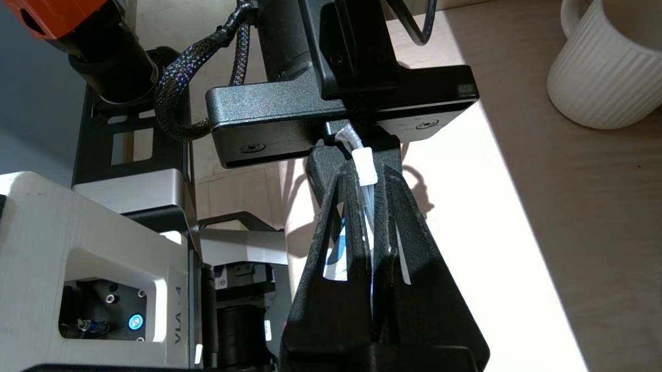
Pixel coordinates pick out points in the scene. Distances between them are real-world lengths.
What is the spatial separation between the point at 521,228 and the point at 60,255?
34.5cm

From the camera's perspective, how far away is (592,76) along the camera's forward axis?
0.279 m

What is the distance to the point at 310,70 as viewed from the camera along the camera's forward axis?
5.90 inches

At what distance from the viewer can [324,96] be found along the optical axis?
146 mm

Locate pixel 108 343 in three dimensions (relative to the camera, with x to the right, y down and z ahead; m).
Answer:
(-0.169, 0.119, 0.270)

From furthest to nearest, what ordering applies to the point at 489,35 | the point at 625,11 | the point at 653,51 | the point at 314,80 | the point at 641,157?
the point at 489,35 > the point at 641,157 > the point at 625,11 > the point at 653,51 > the point at 314,80

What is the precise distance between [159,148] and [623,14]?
1.705 ft

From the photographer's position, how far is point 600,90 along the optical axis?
0.282 meters

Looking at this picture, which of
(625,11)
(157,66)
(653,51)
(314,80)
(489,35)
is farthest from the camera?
(157,66)

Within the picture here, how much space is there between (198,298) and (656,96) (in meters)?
0.501

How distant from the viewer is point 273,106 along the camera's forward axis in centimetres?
14.2

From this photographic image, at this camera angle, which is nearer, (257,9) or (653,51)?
(257,9)

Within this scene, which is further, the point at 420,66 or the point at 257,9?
the point at 420,66

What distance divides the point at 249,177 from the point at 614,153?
3.612 ft

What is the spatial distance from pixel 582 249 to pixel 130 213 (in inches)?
19.03

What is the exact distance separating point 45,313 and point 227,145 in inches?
6.88

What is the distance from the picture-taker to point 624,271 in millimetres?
270

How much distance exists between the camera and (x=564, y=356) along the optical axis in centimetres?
25.3

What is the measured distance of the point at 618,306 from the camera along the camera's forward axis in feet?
0.856

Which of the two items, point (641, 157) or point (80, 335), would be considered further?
point (80, 335)

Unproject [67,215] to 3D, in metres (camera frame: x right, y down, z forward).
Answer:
(-0.184, 0.021, 0.247)

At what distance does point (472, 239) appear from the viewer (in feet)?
0.977

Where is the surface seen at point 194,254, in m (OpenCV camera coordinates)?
(-0.175, 0.087, 0.459)
